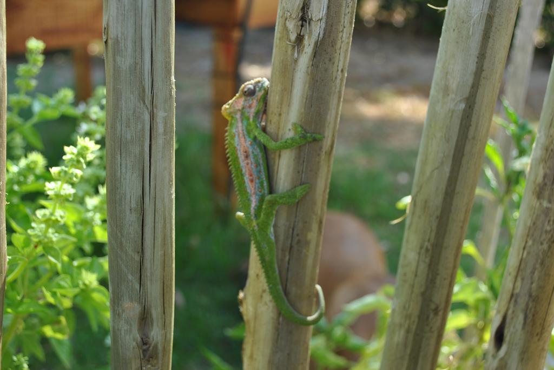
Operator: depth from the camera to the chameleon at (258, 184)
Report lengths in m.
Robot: ~0.403 metres.
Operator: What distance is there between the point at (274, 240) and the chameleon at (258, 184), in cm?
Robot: ~2.5 centimetres.
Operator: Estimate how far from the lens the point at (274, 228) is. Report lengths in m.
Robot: ~0.403 metres.
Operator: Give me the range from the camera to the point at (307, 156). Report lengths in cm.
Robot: ~38.8 centimetres.
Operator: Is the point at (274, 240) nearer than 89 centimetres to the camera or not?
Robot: Yes.
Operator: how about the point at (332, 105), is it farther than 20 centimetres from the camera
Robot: Yes.
